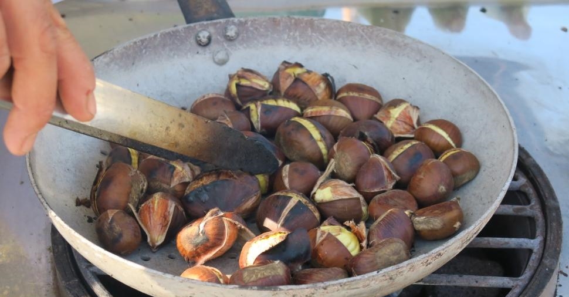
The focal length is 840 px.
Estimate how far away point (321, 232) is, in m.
0.39
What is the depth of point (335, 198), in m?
0.41
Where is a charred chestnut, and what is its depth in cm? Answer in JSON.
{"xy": [287, 212], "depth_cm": 39.2}
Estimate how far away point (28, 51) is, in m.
0.26
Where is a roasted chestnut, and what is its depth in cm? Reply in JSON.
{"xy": [222, 193], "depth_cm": 40.3}
